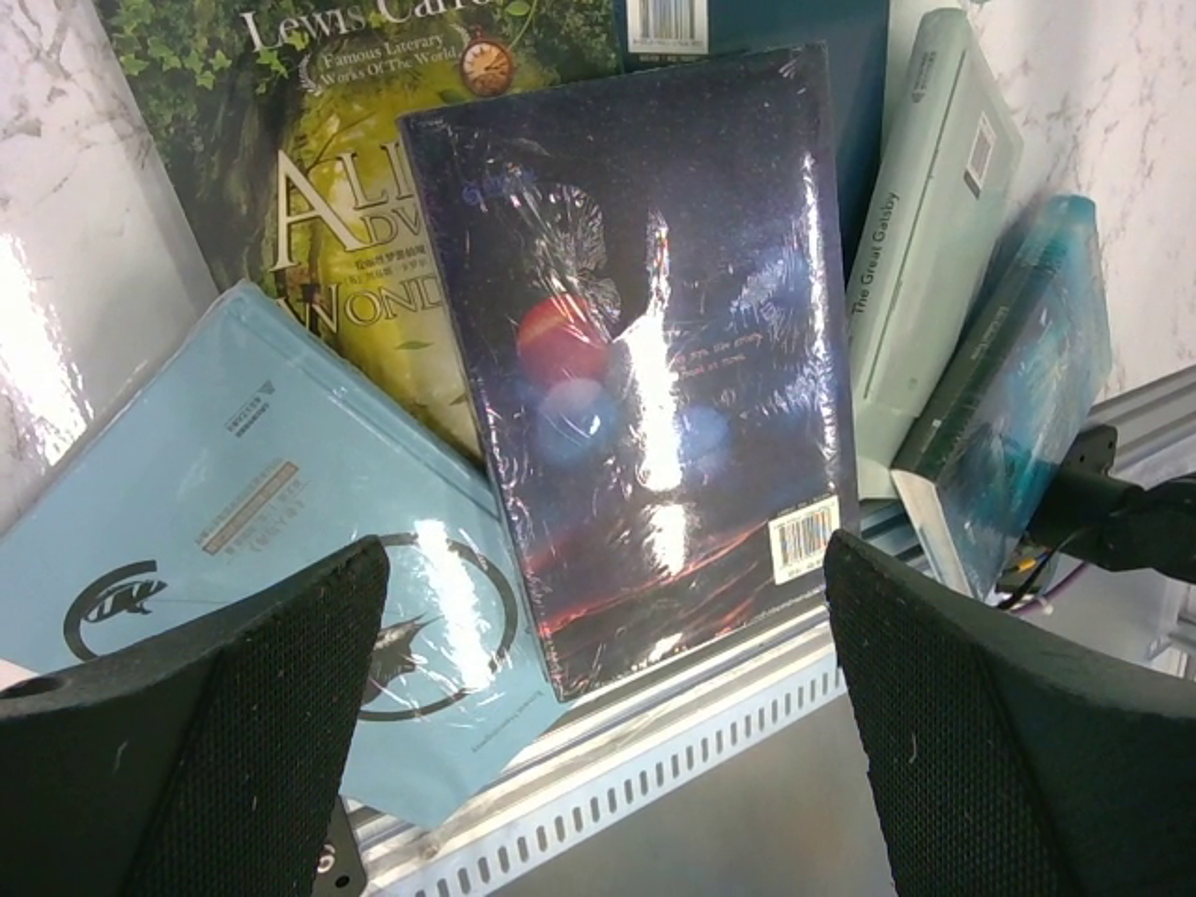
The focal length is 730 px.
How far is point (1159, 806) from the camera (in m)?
0.057
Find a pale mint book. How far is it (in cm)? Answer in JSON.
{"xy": [258, 456], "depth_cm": 24.0}
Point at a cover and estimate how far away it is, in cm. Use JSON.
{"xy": [1011, 402], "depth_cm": 41.7}
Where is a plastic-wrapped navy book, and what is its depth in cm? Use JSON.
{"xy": [638, 225], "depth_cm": 24.2}
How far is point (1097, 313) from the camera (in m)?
0.477
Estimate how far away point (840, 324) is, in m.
0.287
